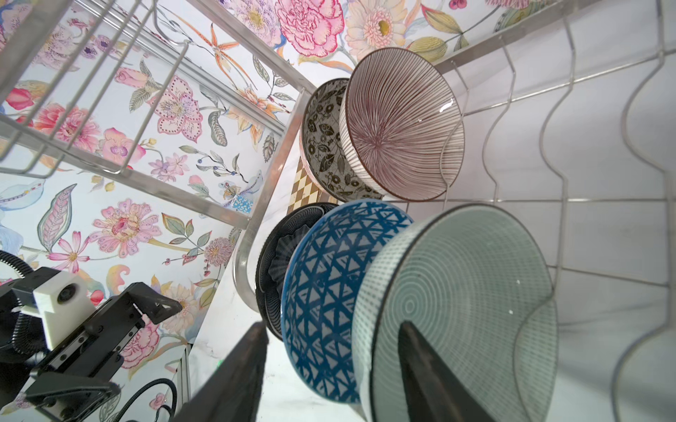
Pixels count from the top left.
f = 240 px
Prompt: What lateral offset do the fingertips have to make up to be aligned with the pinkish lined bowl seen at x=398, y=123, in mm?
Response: 70 mm to the right

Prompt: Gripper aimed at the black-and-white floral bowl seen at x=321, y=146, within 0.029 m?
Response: yes

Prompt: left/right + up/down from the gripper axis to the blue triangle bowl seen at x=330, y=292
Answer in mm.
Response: 2 mm to the right and 22 mm down

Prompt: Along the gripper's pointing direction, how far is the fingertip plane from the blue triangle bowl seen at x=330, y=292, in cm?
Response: approximately 4.1 cm

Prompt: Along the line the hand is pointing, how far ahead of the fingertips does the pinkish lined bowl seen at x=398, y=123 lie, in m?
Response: approximately 0.172 m

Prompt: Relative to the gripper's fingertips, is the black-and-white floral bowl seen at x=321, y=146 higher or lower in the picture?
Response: higher

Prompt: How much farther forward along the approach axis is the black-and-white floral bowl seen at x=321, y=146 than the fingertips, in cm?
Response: approximately 20.0 cm

